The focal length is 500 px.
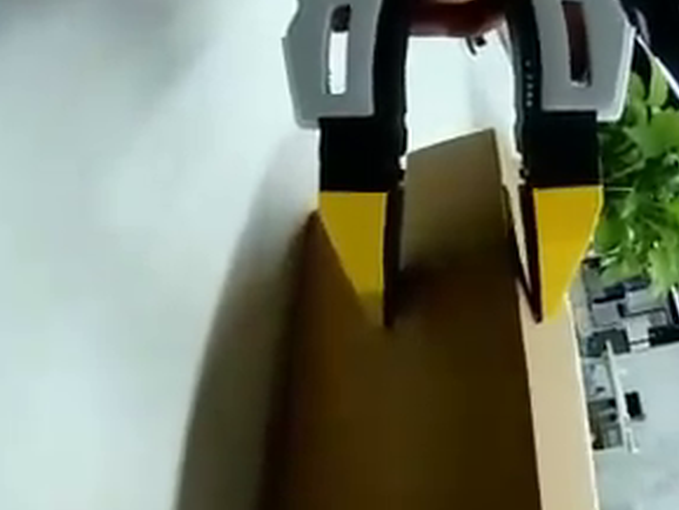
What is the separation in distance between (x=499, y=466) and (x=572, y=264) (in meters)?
0.07

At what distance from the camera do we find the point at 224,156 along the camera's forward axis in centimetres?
20.8

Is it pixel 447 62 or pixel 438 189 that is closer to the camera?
pixel 438 189

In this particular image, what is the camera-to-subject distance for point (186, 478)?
138 millimetres

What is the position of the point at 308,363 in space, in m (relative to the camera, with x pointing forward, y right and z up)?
(0.188, -0.012, -0.041)

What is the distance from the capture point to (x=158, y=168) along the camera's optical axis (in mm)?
173

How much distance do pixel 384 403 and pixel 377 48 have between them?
0.11 metres

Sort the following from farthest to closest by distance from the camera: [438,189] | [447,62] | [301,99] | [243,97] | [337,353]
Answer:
1. [447,62]
2. [243,97]
3. [438,189]
4. [337,353]
5. [301,99]

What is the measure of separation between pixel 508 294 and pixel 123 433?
0.12m

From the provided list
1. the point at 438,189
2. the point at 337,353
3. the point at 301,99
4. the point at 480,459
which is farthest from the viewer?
the point at 438,189

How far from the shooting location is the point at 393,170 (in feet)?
0.50

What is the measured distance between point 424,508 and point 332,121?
0.380 feet

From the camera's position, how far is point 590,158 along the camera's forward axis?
13.4 cm

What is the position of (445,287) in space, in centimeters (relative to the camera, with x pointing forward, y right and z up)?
(16.8, 3.6, -1.1)

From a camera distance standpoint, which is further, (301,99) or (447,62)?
(447,62)

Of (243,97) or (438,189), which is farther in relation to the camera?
(243,97)

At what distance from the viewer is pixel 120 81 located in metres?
0.17

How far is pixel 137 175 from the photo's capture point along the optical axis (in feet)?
0.54

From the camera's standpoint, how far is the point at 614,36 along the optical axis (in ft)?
0.40

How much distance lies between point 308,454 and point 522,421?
7.5 centimetres

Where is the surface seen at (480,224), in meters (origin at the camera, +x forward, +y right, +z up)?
(0.177, 0.051, 0.012)

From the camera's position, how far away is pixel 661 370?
14.299 feet

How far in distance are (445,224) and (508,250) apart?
3.1 cm
